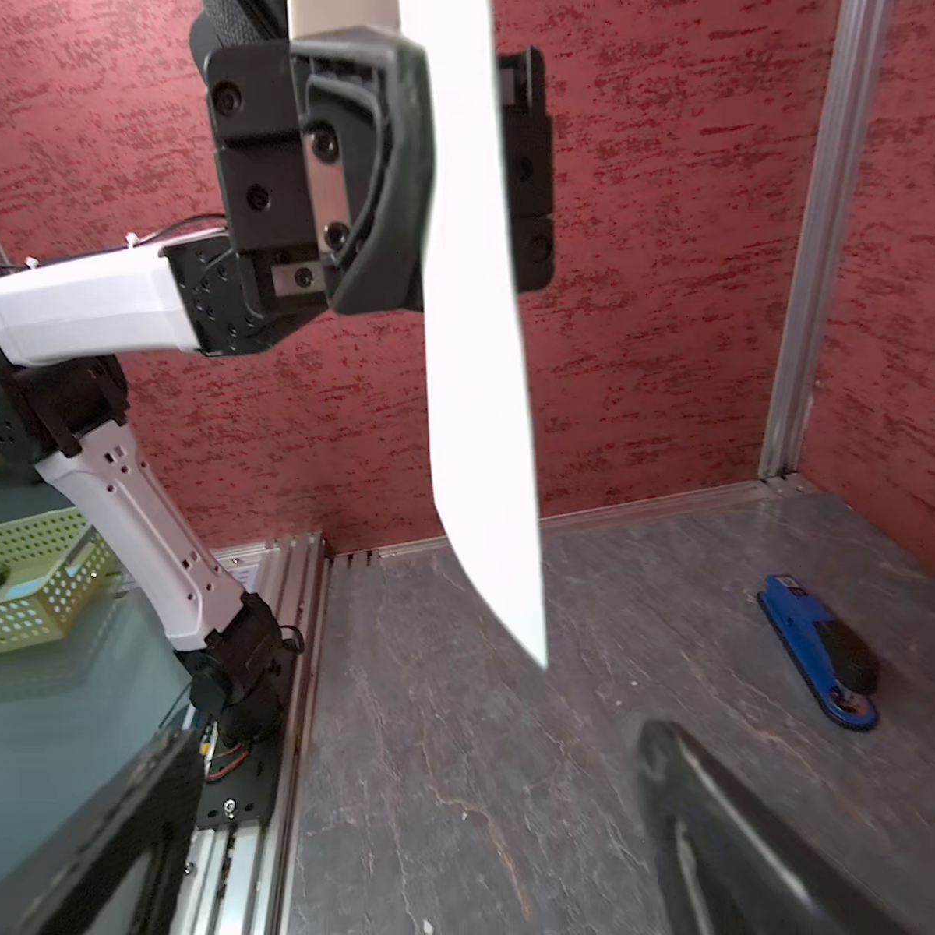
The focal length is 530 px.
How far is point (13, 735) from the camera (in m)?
0.601
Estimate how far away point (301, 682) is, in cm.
60.0
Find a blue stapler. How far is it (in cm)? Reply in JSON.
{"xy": [819, 648], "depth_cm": 49.0}
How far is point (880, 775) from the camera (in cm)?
43.2
